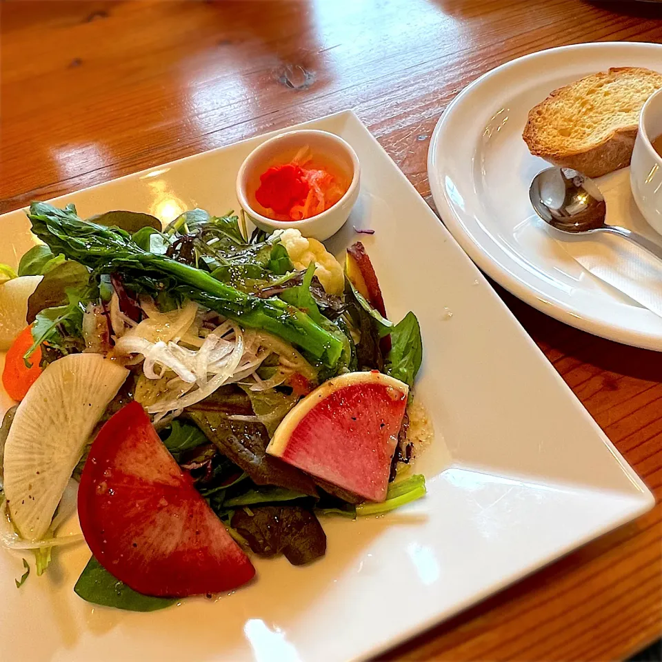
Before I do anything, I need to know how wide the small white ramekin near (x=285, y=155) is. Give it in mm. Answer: 67 mm
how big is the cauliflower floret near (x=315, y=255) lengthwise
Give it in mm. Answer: 42 mm
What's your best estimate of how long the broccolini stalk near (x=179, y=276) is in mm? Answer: 154 mm
